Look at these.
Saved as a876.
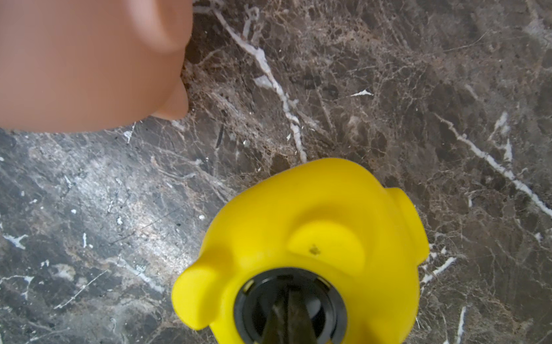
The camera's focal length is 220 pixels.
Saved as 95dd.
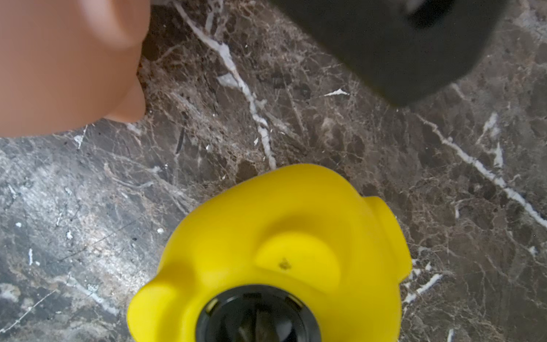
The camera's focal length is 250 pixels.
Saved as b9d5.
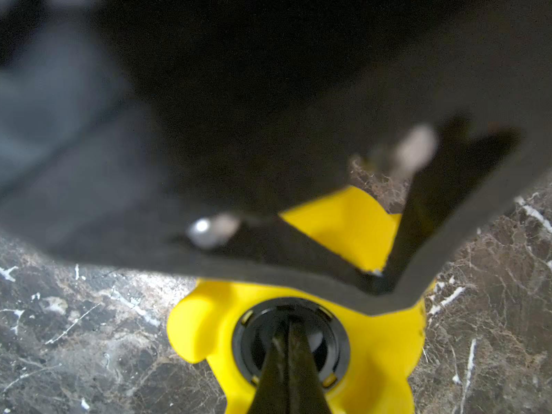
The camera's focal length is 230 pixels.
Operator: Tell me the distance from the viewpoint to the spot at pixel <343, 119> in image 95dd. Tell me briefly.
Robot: Around 0.187 m.
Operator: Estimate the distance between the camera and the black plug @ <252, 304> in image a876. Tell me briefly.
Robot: Close to 0.090 m.
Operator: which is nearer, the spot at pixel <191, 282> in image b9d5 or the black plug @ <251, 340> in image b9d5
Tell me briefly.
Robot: The black plug @ <251, 340> in image b9d5 is in front.
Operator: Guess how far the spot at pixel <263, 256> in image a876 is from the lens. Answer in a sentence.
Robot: The camera is 0.084 m from the spot at pixel <263, 256> in image a876.
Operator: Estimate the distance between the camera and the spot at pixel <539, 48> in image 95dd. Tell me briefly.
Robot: 0.222 m from the camera.
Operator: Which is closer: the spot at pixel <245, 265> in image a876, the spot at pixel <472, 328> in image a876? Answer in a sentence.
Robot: The spot at pixel <245, 265> in image a876 is nearer the lens.
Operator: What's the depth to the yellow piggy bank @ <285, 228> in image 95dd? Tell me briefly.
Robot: Roughly 0.078 m from the viewpoint.
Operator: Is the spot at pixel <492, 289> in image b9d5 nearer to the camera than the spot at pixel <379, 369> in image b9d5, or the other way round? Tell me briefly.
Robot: the spot at pixel <379, 369> in image b9d5
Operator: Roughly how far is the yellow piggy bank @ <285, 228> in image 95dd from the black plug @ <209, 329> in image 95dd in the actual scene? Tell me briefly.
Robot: Roughly 0.047 m in a straight line.
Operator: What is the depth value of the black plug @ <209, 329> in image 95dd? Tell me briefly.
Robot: It's 0.086 m away.
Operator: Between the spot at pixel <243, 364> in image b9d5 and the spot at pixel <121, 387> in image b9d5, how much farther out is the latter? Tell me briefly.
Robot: Roughly 0.091 m farther from the camera.
